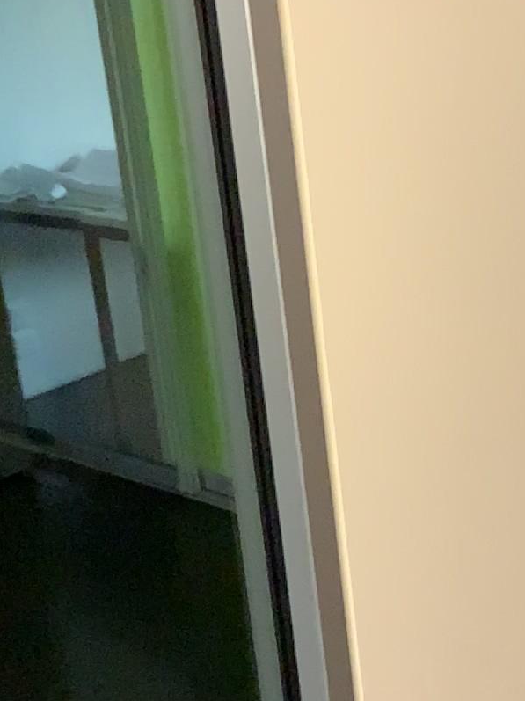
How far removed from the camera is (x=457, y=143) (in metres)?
1.25

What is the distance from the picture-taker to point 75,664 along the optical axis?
3098mm

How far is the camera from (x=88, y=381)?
14.6ft

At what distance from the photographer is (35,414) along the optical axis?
173 inches

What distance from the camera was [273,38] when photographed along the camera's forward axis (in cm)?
107

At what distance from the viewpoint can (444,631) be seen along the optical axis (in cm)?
135

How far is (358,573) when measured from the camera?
4.09 ft

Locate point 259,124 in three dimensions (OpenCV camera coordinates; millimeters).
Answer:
(-2, -175, 1088)

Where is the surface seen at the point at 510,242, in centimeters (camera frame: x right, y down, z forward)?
(24, -10, 133)

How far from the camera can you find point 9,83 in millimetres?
4720

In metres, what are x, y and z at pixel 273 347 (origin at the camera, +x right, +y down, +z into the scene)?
(0.01, 0.00, 1.14)

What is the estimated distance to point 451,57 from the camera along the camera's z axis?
1.22m
